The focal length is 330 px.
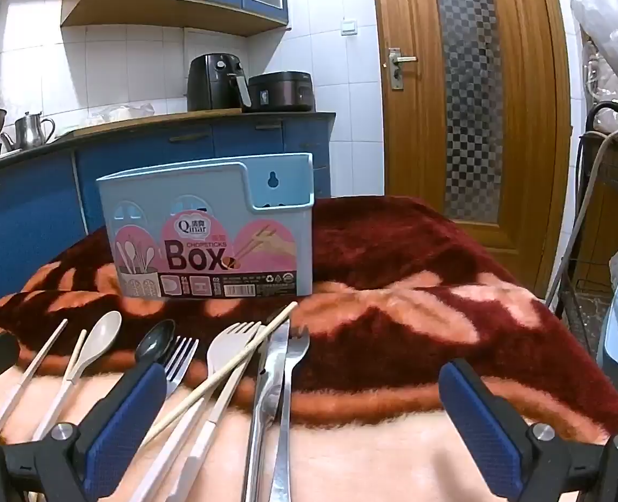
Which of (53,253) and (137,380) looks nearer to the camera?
(137,380)

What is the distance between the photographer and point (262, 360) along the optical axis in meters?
0.182

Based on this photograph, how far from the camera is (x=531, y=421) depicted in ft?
0.404

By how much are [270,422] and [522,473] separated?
0.121 metres

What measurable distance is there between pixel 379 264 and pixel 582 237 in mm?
391

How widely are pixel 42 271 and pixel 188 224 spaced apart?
293mm

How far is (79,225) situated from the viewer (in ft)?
2.180

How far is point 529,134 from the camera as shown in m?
1.082

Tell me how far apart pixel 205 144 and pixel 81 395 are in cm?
94.3

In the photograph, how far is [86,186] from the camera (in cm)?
66.5

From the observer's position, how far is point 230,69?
118.8 cm

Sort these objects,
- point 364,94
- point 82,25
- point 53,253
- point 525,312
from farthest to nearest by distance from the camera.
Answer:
point 364,94 > point 82,25 > point 53,253 > point 525,312

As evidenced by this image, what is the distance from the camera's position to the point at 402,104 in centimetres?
120.3

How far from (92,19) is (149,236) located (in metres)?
1.291

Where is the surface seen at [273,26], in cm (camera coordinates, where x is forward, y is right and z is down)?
(146.9, -17.8, -120.7)

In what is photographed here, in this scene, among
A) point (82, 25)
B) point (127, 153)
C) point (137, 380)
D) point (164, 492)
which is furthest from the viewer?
point (82, 25)

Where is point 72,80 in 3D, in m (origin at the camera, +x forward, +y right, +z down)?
(0.907, -0.900, -0.673)

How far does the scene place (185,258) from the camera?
0.847 ft

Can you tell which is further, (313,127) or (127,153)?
(313,127)

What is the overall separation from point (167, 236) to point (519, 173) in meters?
1.384

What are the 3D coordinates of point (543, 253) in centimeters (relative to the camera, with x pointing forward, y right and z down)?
(121.5, 105.1, -0.3)

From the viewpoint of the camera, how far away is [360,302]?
9.69 inches

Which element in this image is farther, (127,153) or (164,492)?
(127,153)
